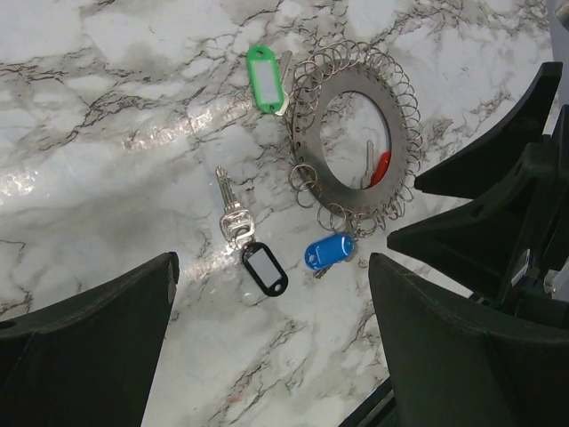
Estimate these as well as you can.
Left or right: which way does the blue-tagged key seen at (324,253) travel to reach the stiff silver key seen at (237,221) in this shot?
Left.
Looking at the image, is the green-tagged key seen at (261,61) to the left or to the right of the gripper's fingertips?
Left.
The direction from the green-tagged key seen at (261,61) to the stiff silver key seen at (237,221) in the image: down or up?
Down.
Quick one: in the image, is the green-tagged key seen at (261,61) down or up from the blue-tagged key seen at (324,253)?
Up.
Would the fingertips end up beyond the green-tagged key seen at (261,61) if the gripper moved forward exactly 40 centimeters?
Yes.
